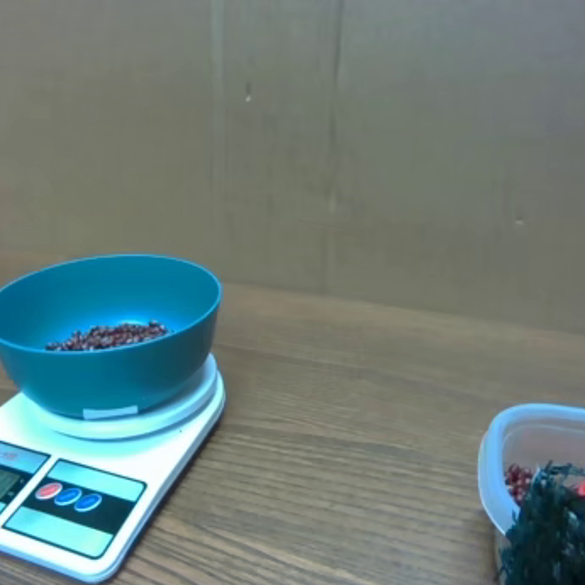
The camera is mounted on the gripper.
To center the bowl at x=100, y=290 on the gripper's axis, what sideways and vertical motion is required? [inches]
Left: 5.2 inches, then down: 4.5 inches
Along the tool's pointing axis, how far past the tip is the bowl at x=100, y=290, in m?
Roughly 0.360 metres
